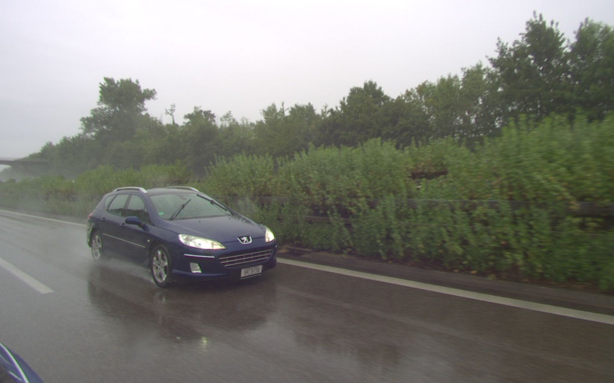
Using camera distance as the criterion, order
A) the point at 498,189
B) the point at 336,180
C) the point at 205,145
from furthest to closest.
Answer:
the point at 205,145, the point at 336,180, the point at 498,189

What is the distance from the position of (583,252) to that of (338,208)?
173 inches

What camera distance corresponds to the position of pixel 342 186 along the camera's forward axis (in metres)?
7.78

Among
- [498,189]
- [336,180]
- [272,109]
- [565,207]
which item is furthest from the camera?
[272,109]

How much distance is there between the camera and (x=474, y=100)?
28931 millimetres

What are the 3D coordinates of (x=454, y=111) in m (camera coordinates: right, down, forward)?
(11.88, -6.33, 29.73)

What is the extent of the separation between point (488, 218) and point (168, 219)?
5.59 m

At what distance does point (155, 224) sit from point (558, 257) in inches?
254

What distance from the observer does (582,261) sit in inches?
193

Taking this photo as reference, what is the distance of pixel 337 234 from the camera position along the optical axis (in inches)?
301

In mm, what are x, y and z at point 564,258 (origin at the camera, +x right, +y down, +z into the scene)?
(3468, 881, 4986)

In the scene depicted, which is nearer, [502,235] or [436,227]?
[502,235]

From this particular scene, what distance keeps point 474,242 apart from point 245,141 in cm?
4610

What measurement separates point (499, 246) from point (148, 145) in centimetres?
7263

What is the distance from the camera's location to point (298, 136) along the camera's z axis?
130ft

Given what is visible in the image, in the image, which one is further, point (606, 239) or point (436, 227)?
point (436, 227)

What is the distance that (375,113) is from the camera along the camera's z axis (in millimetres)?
36110

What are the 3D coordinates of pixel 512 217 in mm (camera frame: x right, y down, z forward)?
(2963, 364, 5333)

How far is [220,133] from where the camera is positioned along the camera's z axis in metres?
58.4

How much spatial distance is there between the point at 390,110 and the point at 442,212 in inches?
1059

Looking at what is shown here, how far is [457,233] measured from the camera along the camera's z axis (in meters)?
6.02

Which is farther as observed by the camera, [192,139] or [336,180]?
[192,139]

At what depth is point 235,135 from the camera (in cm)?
5162
